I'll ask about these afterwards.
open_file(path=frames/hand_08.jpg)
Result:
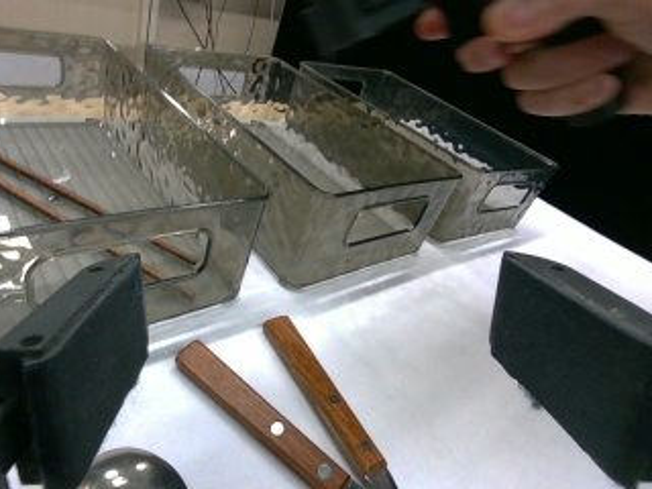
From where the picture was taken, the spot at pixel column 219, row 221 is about 8.5 in away.
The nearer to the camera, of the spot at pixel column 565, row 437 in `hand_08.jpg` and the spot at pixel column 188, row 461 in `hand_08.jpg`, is the spot at pixel column 188, row 461 in `hand_08.jpg`.
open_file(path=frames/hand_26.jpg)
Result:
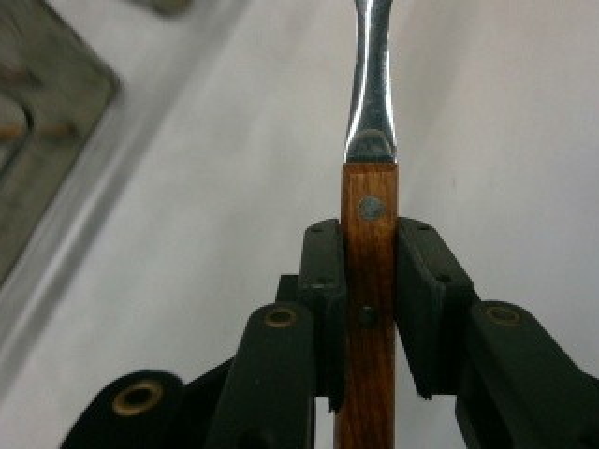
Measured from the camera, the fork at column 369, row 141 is 3.4 in away.
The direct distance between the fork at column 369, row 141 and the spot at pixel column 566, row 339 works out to 5.0 in.
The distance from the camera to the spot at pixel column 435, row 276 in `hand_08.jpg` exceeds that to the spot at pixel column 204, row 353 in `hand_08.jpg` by 6.0 in.
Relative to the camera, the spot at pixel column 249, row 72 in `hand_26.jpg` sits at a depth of 7.2 in.
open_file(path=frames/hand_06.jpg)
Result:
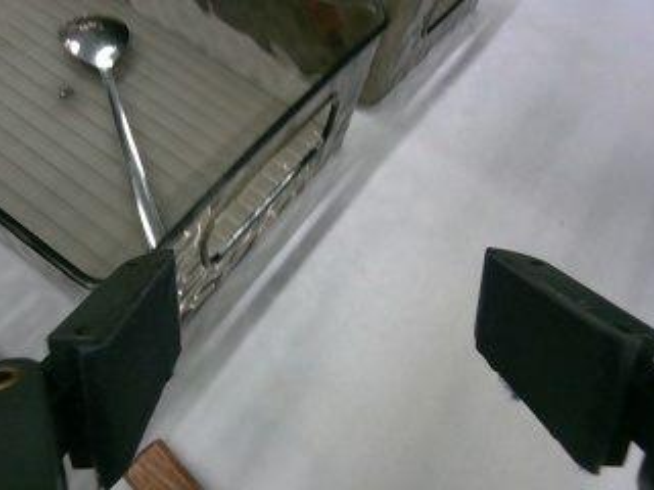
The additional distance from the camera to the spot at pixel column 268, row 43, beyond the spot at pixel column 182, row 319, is 2.1 in.
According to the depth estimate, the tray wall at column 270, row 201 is 7.1 in from the camera.
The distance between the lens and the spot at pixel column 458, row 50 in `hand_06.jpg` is 11.9 in.
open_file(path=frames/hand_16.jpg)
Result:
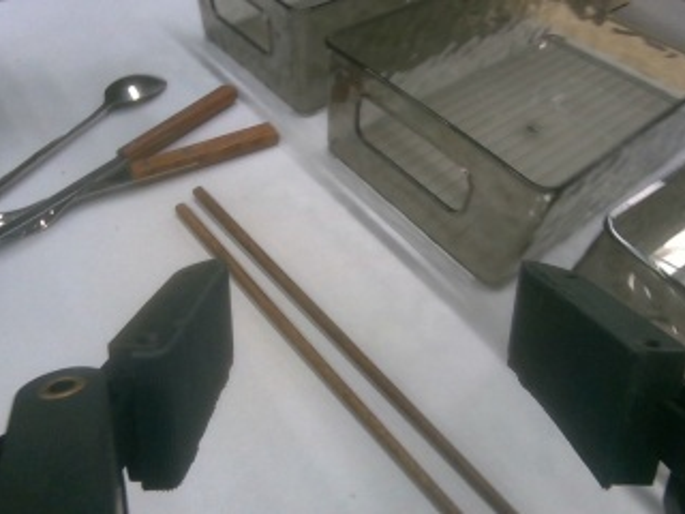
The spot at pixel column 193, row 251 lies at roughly 10.2 in from the camera.
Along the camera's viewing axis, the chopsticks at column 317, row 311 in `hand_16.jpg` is 9.4 in out.
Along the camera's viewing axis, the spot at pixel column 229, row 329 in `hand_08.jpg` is 9.8 in out.
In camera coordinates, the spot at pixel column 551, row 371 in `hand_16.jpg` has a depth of 3.5 in.
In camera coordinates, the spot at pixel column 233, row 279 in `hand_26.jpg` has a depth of 6.6 in.
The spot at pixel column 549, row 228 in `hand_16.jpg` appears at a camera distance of 8.9 in.
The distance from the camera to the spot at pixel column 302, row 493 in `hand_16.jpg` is 7.4 in.
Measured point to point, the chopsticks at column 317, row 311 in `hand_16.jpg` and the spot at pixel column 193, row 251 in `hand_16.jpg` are 3.2 in apart.
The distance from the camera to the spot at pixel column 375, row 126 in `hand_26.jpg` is 3.4 in.
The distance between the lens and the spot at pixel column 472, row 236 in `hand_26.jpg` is 6.3 in.
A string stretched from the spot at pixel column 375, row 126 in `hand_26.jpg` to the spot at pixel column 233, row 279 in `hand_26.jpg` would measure 4.0 in.
